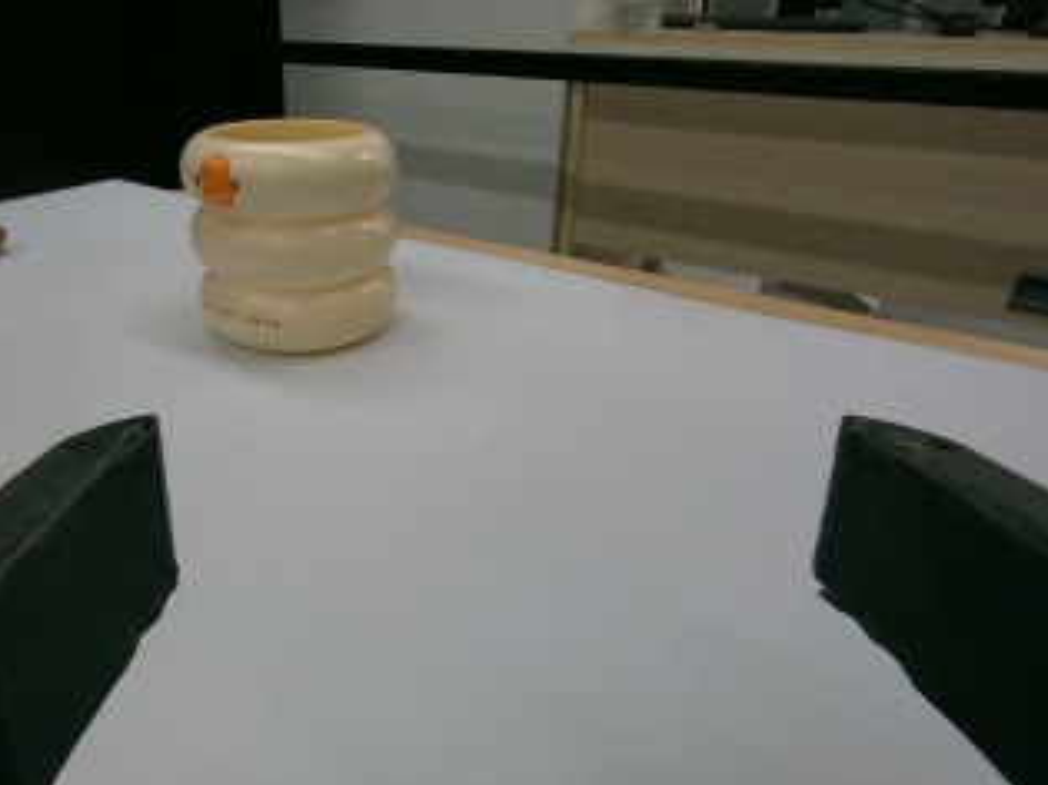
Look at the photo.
Quick check: width of the cream ribbed cup? Answer in centimetres. 9.6cm.
